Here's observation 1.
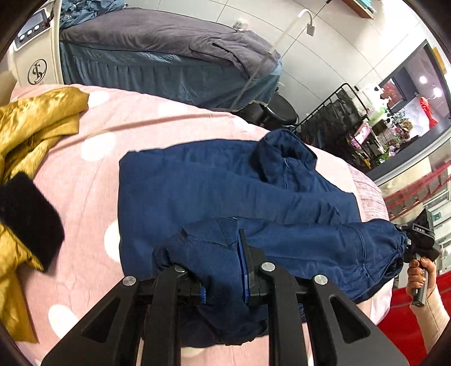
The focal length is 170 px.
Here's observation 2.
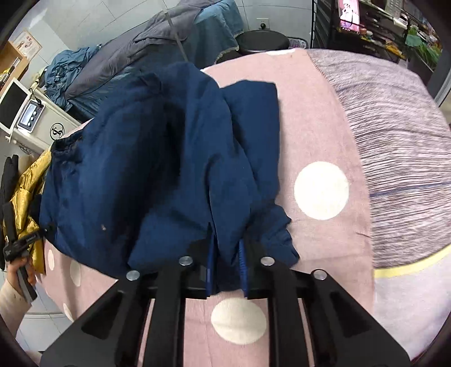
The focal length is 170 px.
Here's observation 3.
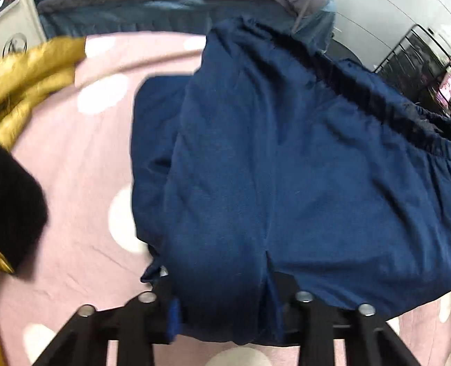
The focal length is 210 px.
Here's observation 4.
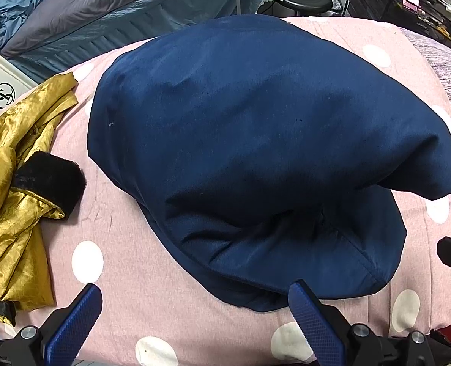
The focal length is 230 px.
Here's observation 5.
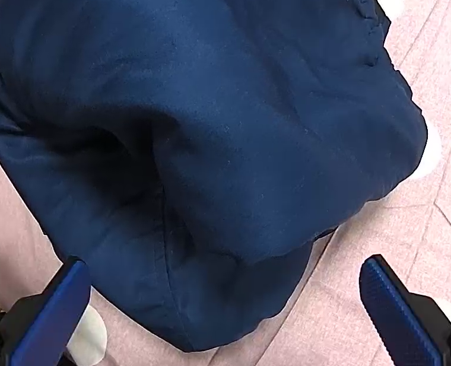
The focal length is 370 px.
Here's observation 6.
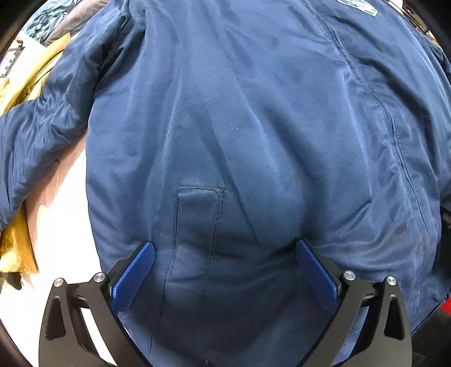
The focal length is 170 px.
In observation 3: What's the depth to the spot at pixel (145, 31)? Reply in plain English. 72.4 centimeters or so.
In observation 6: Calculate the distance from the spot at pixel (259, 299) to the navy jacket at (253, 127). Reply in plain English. Roughly 12.9 centimeters in a straight line.
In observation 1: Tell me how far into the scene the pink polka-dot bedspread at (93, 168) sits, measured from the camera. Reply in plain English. About 22.9 centimeters from the camera.
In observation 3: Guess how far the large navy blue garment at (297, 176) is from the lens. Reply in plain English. The depth is 17.9 centimeters.
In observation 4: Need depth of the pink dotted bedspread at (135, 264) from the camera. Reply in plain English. Depth: 28.4 centimeters.
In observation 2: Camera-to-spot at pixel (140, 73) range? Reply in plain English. 72.0 centimeters.
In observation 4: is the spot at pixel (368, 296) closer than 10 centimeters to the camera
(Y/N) N
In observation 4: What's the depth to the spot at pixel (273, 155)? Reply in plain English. It's about 12.5 centimeters away.
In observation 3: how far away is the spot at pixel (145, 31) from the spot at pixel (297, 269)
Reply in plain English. About 103.6 centimeters apart.
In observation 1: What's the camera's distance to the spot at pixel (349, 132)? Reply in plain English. It's roughly 74.5 centimeters from the lens.
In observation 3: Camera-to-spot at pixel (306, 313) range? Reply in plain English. About 6.1 centimeters from the camera.
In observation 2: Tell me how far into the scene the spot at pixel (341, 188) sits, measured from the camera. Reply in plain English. The depth is 16.5 centimeters.
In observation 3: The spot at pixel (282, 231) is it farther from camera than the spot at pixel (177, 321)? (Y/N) Y
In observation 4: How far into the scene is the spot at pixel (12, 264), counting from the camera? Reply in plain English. That's 21.8 centimeters.
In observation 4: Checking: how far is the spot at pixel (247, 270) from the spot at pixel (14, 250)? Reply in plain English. It's about 33.9 centimeters.
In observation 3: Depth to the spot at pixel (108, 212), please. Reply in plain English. It's about 17.5 centimeters away.
